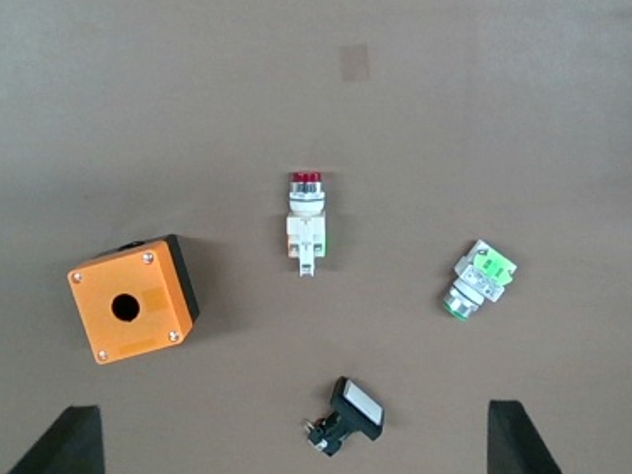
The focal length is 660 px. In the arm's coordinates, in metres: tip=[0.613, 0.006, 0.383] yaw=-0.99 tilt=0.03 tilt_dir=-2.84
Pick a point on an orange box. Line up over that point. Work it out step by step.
Orange box: at (135, 297)
Spot straight below the gripper: (332, 191)
Offset right in the picture ≈ -0.151 m
Offset up in the picture ≈ -0.070 m
Picture right, in the arm's axes = (cos(yaw), sin(yaw)) = (cos(-0.99), sin(-0.99)) = (0.549, -0.836)
Picture up, in the arm's axes = (-sin(yaw), cos(yaw)) = (0.836, 0.549)
Move = offset right × picture right + offset up × picture up = -0.151 × (0.549, -0.836) + (-0.070) × (0.836, 0.549) = (-0.141, 0.088) m
Target = tip + move = (0.613, 0.006) + (-0.141, 0.088) = (0.472, 0.094) m
Length of the move = √((-0.141)² + 0.088²) = 0.166 m
Lined up before the move (within 0.02 m)? 0.166 ≥ 0.02, so no
